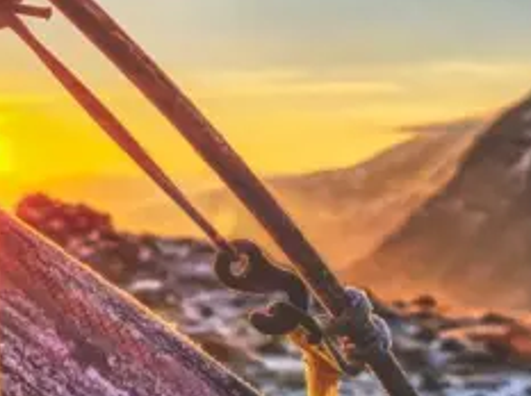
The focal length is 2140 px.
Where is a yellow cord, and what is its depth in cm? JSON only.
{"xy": [320, 390], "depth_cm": 75.1}
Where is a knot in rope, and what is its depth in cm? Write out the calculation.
Location: (361, 331)
Endpoints: (347, 290), (370, 360)
Span in pixels = sqrt((370 - 347)^2 + (360 - 290)^2) = 74 px
Real span: about 2.6 cm
Distance from the camera = focal length * real span / span in pixels = 2140 * 2.6 / 74 = 75.2 cm
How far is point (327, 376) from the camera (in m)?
0.749
